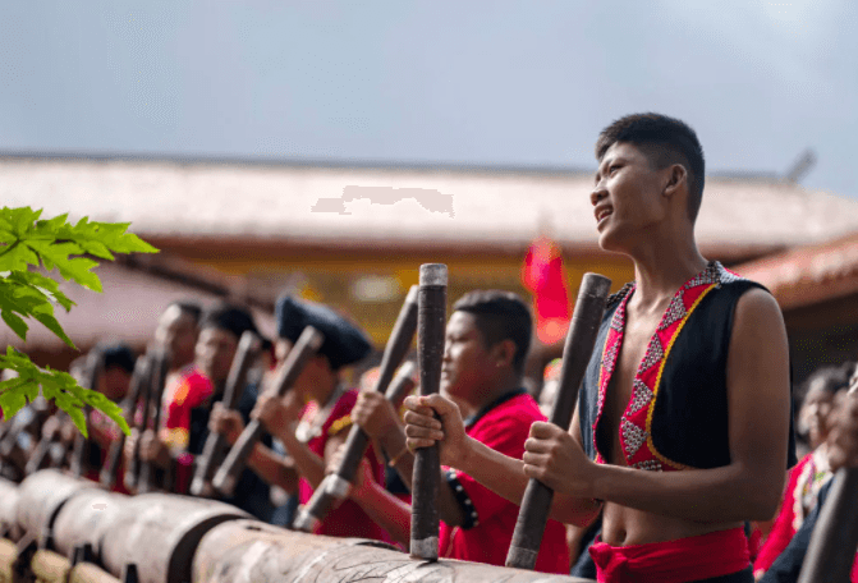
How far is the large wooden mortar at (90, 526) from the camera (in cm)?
447.3
